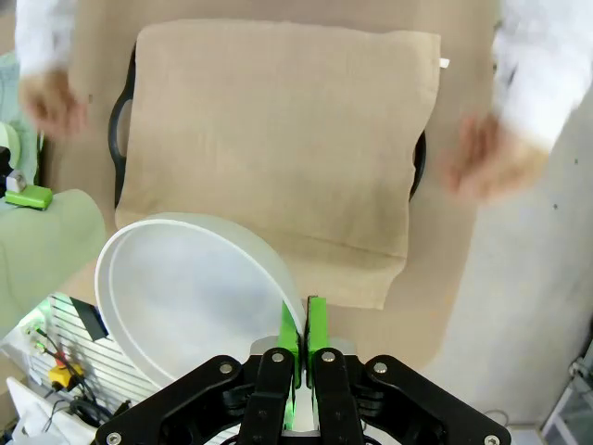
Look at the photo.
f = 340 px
[request] How far from the camera would you say the round white bowl at <190, 292> is?
[reply] Around 0.167 metres.
[request] Which sits further from the lens, the mat at <279, 130> or the surface at <534, 368>?
[reply] The surface at <534, 368>.
[request] Where along the depth axis is the surface at <237, 220>, counting from the camera?
[reply] Around 0.436 metres.
[request] Need depth of the surface at <311, 326> from the camera.
[reply] Around 0.130 metres.
